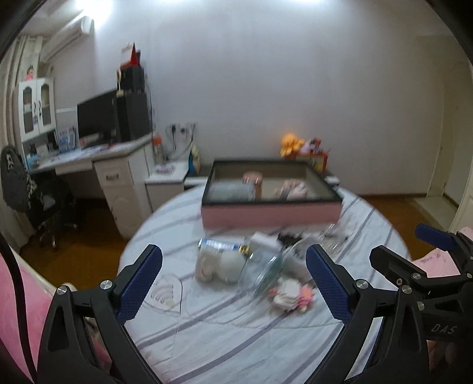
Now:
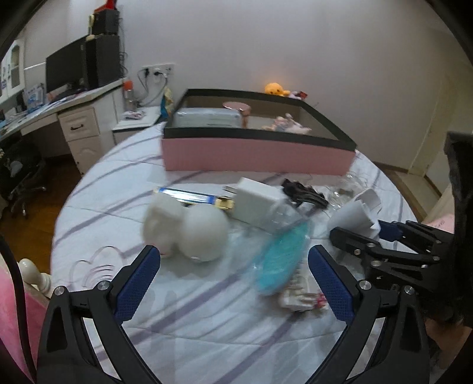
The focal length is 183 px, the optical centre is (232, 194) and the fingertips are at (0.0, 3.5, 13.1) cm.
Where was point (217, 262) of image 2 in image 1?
[238, 282]
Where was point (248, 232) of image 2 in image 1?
[258, 265]
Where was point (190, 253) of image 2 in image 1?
[223, 277]
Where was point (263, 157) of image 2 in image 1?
[271, 217]
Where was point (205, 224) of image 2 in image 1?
[232, 260]
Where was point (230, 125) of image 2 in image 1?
[247, 198]
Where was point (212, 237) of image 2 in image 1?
[235, 268]
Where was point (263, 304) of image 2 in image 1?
[264, 306]
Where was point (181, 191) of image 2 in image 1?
[216, 241]
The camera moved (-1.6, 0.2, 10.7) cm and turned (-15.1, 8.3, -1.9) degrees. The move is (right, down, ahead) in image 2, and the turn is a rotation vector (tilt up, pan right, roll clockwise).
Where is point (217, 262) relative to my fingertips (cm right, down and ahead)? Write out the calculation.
Match in image 1: (238, 282)
Lens distortion: too large to triangulate
Depth by eye ≈ 13.7 cm
Right of the camera ≈ -1.2 cm
Down from the camera ≈ 5.3 cm
Offset = (right, down, depth) - fingertips = (-1.2, 5.3, 13.7) - (0.0, 3.5, 13.1) = (-1.2, 1.8, 0.6) cm
If I closed now, would that point be between the fingertips? no
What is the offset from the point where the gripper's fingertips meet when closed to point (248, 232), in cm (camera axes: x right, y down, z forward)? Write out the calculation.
Match in image 1: (258, 265)
Lens distortion: too large to triangulate
Depth by eye ≈ 16.2 cm
Right of the camera = (x - centre x) × depth / focal length = (248 - 232) × 16.2 / 183 = 1.4 cm
Down from the camera = (y - centre y) × depth / focal length = (232 - 194) × 16.2 / 183 = 3.4 cm
Offset = (right, down, depth) - fingertips = (1.4, 3.4, 16.2) - (0.0, 3.5, 13.1) = (1.4, -0.1, 3.1) cm
If I closed now, would that point be between the fingertips? no
